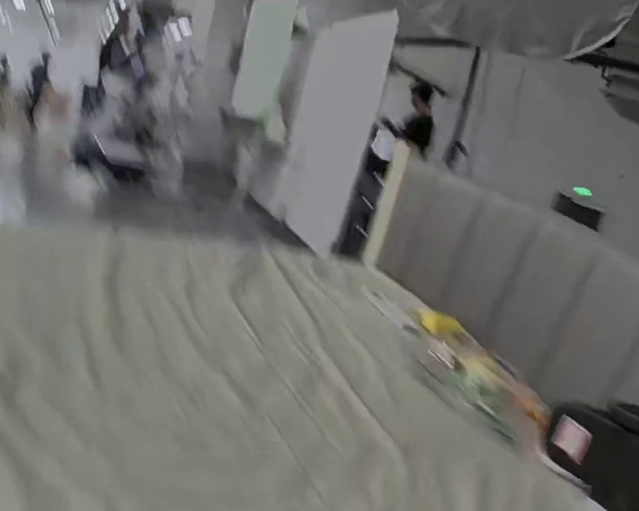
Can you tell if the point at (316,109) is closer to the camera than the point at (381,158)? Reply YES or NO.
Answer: YES.
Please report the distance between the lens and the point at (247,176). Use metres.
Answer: 4.60 meters.
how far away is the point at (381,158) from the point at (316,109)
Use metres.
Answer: 0.98 meters.
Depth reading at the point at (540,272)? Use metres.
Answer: 0.93 meters.
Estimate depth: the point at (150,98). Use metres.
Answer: 3.76 meters.
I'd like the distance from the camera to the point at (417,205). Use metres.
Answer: 1.26 meters.
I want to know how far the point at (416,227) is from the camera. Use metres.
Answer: 1.25 meters.
